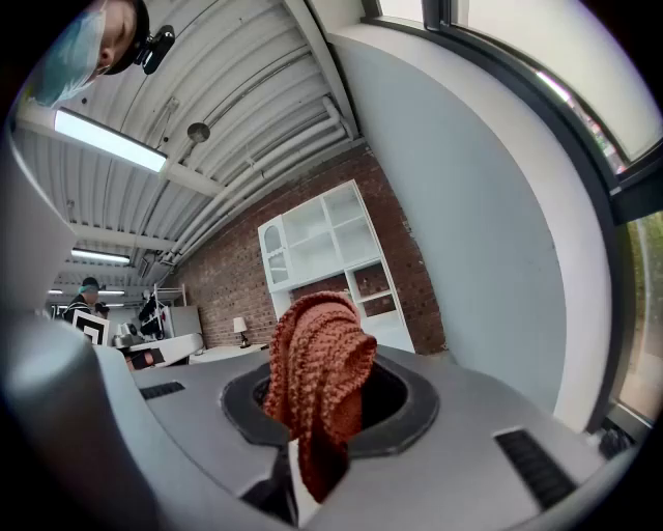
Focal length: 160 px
Which is farther out, the spot at pixel (418, 291) or the rust-red knitted cloth @ (316, 364)?
The spot at pixel (418, 291)
Looking at this photo, what's the depth of the spot at pixel (370, 239)?
Approx. 1.33 m
Tell me the depth offset from the spot at pixel (288, 154) to the spot at pixel (220, 341).
Approx. 0.63 m
Find the distance between the spot at pixel (308, 210) and the camera.
Approx. 1.40 m
